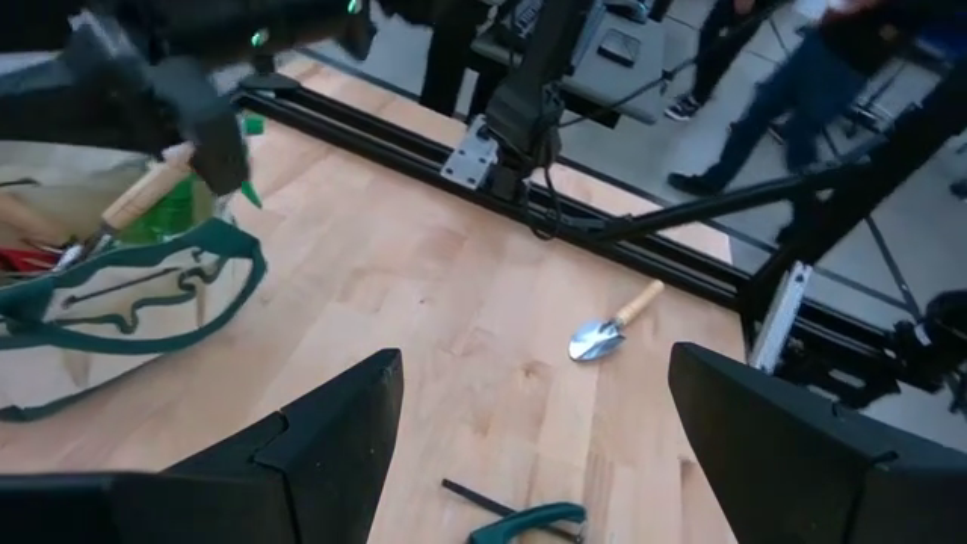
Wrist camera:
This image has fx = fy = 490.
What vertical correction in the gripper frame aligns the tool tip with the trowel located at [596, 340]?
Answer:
Go 19.4cm down.
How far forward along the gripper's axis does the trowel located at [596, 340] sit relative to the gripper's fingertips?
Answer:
About 38.5cm, forward only.
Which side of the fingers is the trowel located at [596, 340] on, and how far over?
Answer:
10.7cm right or so.
